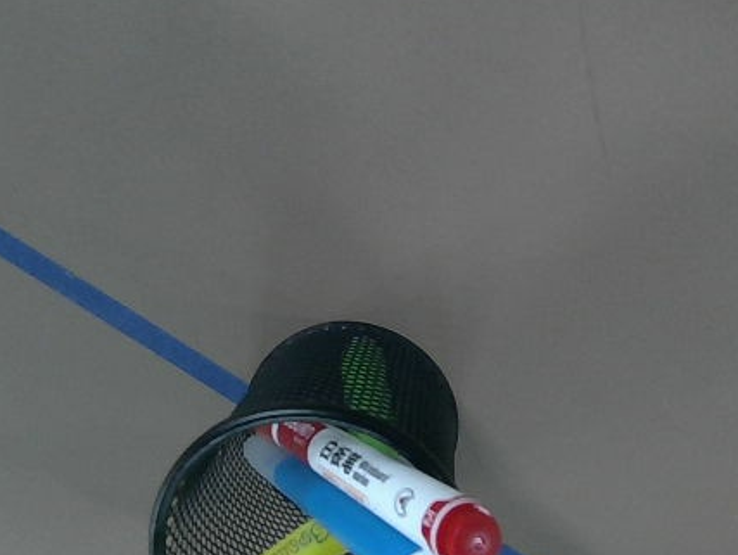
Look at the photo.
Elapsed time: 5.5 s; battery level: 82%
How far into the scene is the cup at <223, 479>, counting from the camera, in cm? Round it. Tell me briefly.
Looks like 27 centimeters.

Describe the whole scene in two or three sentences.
A black mesh holder lies on its side on a plain grey surface, with a white and red marker sticking out of its opening. Blue, yellow and green items are also partly visible in it. A strip of blue tape runs across the surface behind the holder.

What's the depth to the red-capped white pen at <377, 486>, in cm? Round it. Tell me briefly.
20 centimeters from the camera.

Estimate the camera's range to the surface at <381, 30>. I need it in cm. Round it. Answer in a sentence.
The depth is 27 centimeters.

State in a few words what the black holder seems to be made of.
Black metal mesh

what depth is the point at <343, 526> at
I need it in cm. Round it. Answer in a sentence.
The camera is 22 centimeters from the point at <343, 526>.

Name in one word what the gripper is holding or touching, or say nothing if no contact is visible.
Nothing

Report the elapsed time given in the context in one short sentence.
The elapsed time is 5.5 s.

